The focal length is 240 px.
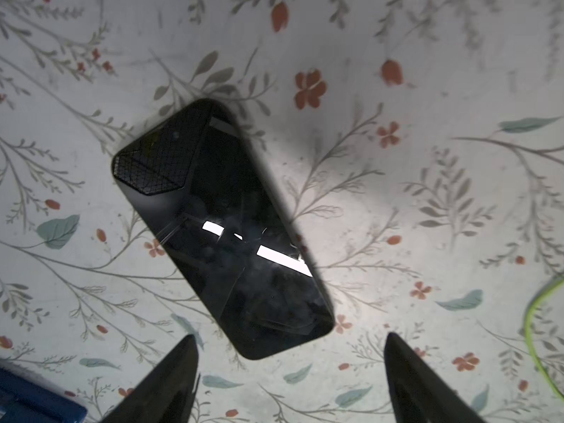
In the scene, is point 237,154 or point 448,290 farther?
point 448,290

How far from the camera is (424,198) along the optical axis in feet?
0.414

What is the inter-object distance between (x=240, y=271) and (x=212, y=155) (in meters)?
0.064

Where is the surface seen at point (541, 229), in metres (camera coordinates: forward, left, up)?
(0.127, -0.143, -0.009)

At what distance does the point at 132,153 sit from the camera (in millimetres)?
120

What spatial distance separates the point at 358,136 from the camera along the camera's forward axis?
11.9cm

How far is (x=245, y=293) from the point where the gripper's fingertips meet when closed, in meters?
0.056

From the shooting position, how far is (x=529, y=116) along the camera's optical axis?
4.34 inches

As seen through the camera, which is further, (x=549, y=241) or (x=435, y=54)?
(x=549, y=241)

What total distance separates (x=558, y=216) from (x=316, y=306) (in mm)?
140

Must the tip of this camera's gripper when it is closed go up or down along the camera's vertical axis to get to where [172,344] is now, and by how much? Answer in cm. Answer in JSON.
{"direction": "down", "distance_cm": 3.8}

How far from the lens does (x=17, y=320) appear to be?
17.4 cm

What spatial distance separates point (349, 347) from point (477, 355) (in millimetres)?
87

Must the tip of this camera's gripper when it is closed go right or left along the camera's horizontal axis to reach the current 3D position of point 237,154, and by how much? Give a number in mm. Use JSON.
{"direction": "left", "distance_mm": 25}

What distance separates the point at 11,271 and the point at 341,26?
24.0cm

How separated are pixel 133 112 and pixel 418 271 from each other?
0.584 ft

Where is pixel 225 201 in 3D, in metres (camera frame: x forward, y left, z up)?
(0.126, 0.030, 0.005)

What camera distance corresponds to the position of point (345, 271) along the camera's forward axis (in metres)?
0.143

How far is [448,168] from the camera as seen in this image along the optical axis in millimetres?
121

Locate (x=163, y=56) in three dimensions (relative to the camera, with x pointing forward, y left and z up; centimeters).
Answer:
(11.4, 5.6, 6.8)

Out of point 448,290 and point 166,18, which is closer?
point 166,18

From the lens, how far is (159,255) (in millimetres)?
149

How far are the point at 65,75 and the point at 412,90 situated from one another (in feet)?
0.553

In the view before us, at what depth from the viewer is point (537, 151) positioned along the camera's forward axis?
4.52 inches

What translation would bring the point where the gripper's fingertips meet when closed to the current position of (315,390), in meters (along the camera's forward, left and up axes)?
(0.081, -0.022, -0.075)
